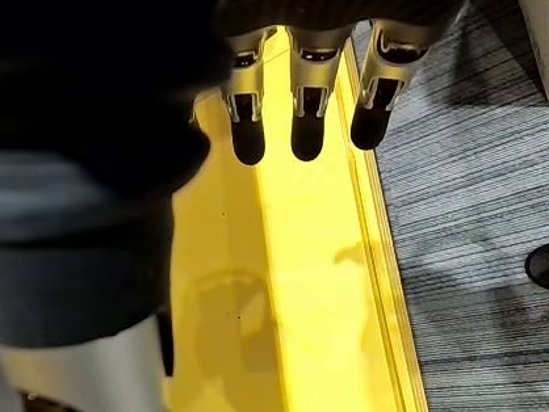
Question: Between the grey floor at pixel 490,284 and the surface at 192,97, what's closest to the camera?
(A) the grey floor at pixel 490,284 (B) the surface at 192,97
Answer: B

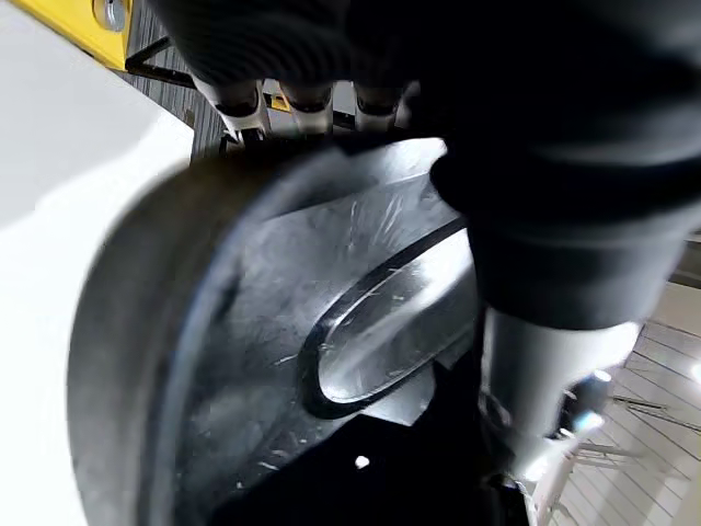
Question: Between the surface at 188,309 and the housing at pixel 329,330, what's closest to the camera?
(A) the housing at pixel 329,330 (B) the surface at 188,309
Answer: B

